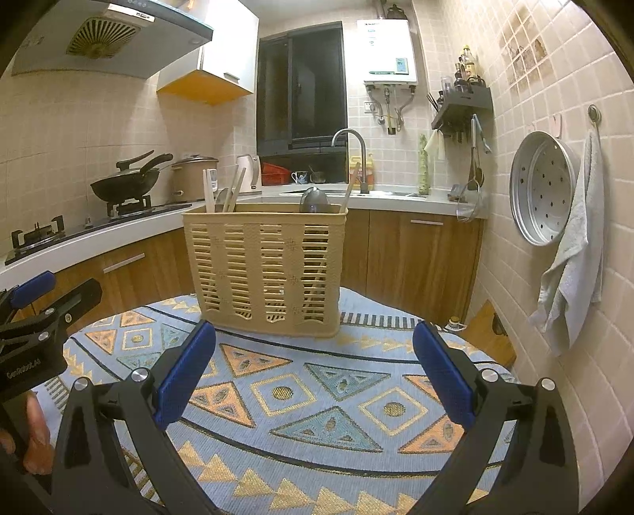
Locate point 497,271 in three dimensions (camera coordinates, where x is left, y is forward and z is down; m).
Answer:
(-0.652, 0.698, 0.050)

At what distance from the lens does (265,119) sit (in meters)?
1.647

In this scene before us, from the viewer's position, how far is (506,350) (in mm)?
510

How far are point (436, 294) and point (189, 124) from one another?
5.563 feet

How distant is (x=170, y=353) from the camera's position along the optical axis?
7.9 cm

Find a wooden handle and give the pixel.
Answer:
(351, 183)

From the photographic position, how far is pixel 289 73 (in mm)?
1451

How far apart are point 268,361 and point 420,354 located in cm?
17.9

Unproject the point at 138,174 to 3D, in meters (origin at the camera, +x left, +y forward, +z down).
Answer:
(0.622, 0.646, -0.292)

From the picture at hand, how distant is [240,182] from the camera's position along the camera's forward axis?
27.8cm

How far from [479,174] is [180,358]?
1.011 metres

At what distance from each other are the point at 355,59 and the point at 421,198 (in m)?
1.137

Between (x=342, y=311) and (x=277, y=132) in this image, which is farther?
(x=277, y=132)

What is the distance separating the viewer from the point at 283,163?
169.3 cm

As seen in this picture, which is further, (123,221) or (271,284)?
(123,221)

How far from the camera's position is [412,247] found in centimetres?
99.2

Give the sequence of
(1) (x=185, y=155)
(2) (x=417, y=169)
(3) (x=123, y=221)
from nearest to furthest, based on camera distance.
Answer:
(3) (x=123, y=221) → (1) (x=185, y=155) → (2) (x=417, y=169)

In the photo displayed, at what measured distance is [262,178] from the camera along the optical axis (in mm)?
1685
